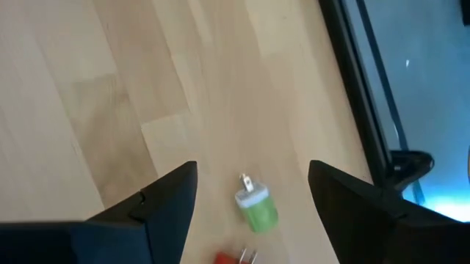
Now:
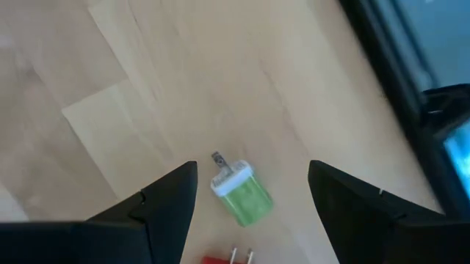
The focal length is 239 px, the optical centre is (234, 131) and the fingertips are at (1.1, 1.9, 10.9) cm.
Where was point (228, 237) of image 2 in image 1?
[240, 240]
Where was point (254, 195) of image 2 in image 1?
[266, 210]
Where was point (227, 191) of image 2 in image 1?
[249, 204]
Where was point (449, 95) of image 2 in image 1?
[409, 158]
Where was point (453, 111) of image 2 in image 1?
[409, 170]
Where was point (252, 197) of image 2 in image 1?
[265, 212]
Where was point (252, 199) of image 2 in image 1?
[264, 213]
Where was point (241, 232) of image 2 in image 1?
[253, 237]
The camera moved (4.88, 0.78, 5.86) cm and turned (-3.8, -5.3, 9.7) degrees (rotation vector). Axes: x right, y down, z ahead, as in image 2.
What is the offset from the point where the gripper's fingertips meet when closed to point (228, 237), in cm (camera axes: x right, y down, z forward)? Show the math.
In image 1: (240, 240)
Lens distortion: small
Without the rotation = (240, 240) rotated by (3.8, 5.3, -9.7) degrees = (278, 218)
Shift in x = 278 - 228 = 50 px
Pixels from centre = 278 - 234 = 44 px
Depth = (focal length * move right - pixels from centre * move ahead) / shift = (239 * 4.88 - 44 * 5.86) / 50 = (1166.32 - 257.84) / 50 = 908.48 / 50 = 18.2 cm
Right of the camera = (x - centre x) * depth / focal length = (228 - 234) * 18.2 / 239 = -0.5 cm
Down from the camera = (y - centre y) * depth / focal length = (237 - 131) * 18.2 / 239 = 8.1 cm
Offset = (right, down, depth) - fingertips = (-0.5, 8.1, 18.2) - (1.1, 1.9, 10.9) = (-1.6, 6.2, 7.3) cm
Is that point where the fingertips would close? no
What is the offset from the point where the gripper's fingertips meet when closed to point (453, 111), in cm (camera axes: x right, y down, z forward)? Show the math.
In image 1: (409, 170)
Lens distortion: small, but the parallax is too slight for a reliable depth
Depth by eye ~ 20.9 cm
Right of the camera ~ 19.4 cm
Down from the camera ~ -1.8 cm
Offset = (right, down, depth) - fingertips = (19.4, -1.8, 20.9) - (1.1, 1.9, 10.9) = (18.3, -3.7, 10.0) cm
Is that point where the fingertips would close? no
